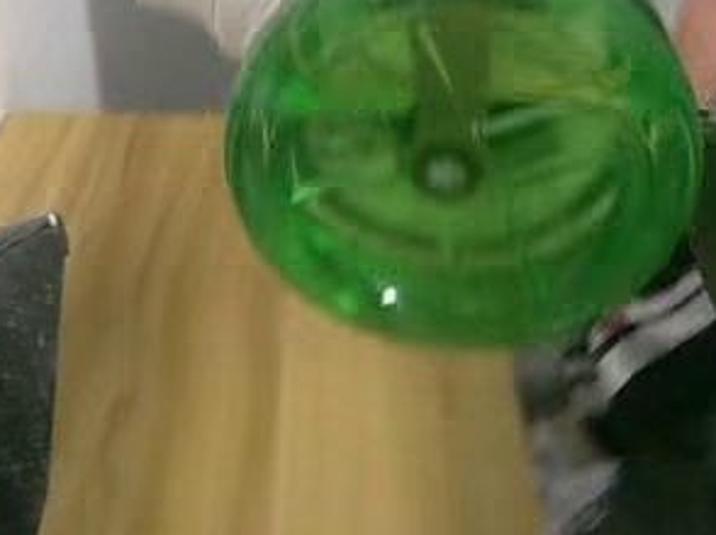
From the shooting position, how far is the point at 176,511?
0.337 m

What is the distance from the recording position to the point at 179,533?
1.087 ft

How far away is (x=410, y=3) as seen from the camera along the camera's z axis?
9.2 cm

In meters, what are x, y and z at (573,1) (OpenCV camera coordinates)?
(0.021, -0.025, 0.090)

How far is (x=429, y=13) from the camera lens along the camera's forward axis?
0.303 ft

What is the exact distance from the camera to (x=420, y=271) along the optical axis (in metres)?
0.108

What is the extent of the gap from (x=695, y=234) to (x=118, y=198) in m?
0.394

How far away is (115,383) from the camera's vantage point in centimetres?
37.9

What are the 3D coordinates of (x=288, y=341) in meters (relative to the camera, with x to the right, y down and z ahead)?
(-0.028, 0.030, 0.399)

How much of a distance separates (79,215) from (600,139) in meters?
0.392

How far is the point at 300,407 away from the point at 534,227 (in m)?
0.279

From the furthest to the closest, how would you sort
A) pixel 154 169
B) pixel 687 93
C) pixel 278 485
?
pixel 154 169
pixel 278 485
pixel 687 93

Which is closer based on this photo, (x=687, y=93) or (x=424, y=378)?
(x=687, y=93)

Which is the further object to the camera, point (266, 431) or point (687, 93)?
point (266, 431)

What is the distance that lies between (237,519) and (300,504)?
0.074 ft

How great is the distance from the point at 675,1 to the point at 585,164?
41 millimetres

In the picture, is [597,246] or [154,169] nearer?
[597,246]

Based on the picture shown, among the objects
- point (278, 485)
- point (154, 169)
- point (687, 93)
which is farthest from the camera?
point (154, 169)

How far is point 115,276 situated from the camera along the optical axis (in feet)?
1.393

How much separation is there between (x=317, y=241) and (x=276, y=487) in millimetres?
254

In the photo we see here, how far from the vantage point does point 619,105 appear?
9.5 cm

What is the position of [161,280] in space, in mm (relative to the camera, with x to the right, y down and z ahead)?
(-86, 6, 422)

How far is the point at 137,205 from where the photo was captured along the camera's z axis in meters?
0.464
